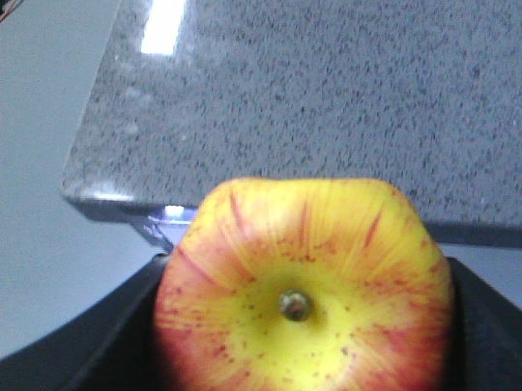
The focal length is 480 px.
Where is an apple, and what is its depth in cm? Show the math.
Pixel: (304, 304)
Endpoints: (157, 298), (452, 298)
Span in pixels = 452 - 157 = 295 px
True span ≈ 5.8 cm
Distance = focal length * true span / span in pixels = 480 * 5.8 / 295 = 9.4 cm
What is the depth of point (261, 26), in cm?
34.7
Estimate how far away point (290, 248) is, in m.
0.091
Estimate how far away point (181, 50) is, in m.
0.337
